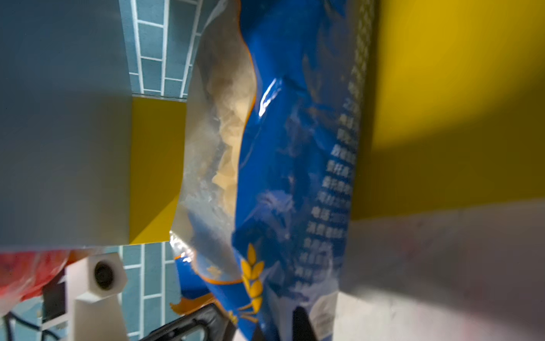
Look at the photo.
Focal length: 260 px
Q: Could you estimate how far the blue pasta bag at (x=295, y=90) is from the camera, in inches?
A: Looks like 3.6 inches.
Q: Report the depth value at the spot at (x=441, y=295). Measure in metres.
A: The depth is 0.101 metres.
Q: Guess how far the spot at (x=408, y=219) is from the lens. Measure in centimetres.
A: About 11.4 centimetres.
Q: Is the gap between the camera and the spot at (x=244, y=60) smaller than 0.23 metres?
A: yes
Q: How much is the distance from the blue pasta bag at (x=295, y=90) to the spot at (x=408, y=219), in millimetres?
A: approx 73 millimetres
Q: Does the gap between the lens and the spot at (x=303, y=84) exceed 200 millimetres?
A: no
